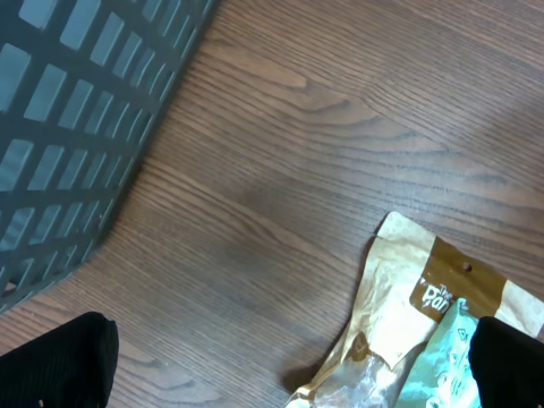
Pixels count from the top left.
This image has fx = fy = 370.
> how far left or right do the fingers have to go to be in line with the snack bag near 419,273
Estimate: 10.5 centimetres right.
> Tell me the along-axis distance from the gripper's tips to the snack bag near 419,273.
It's 16.6 centimetres.
